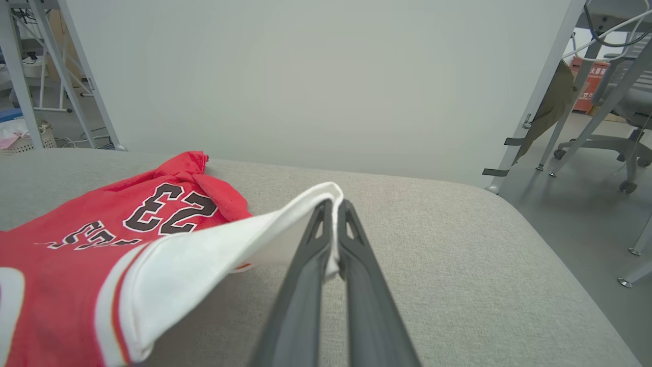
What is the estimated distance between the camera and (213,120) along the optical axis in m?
0.712

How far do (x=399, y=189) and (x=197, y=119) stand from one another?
60.7 cm

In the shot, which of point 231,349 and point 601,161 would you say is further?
point 601,161

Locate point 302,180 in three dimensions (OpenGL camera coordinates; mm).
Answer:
(-39, 5, -444)

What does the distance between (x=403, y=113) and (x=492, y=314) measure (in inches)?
19.22

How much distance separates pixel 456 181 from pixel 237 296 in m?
0.661

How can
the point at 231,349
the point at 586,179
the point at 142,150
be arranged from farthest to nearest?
1. the point at 586,179
2. the point at 142,150
3. the point at 231,349

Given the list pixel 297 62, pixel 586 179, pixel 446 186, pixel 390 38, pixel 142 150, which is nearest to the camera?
pixel 446 186

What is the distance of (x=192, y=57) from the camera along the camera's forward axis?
624mm

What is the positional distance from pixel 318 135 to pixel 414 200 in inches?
14.24

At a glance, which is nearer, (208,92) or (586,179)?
(208,92)

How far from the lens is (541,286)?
0.916ft

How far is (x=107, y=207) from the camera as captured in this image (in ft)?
1.007

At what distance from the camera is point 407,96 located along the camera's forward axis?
1.970 feet

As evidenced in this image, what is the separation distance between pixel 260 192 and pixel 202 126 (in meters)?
0.458

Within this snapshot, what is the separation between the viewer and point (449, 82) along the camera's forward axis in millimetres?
569

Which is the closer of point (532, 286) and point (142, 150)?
point (532, 286)

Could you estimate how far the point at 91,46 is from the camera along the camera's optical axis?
2.118 ft

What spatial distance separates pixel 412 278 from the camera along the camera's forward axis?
10.85 inches

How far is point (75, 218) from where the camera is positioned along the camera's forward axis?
0.286 metres

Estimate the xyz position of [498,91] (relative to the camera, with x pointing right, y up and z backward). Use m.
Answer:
(0.400, 0.213, -0.563)

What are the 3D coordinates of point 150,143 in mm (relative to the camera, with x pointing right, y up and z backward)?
(-564, 128, -796)

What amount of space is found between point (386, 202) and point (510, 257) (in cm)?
17.6
